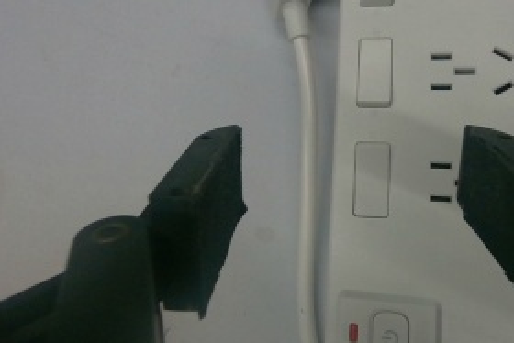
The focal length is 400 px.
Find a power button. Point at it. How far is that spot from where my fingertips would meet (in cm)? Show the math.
Where the fingertips would meet: pixel (346, 153), depth ≈ 11.2 cm
Power button: pixel (390, 321), depth ≈ 14.4 cm
Forward = object depth - fingertip depth = 14.4 - 11.2 = 3.2 cm
Right of the fingertips ≈ 1.8 cm
Down from the fingertips ≈ 6.3 cm
Total distance = √(forward² + right² + down²) = √(3.2² + 1.8² + 6.3²) = 7.3 cm
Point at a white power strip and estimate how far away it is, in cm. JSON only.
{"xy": [446, 65], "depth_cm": 15.4}
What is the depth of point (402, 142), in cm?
15.4
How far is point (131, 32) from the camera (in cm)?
22.4
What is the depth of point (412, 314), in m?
0.143
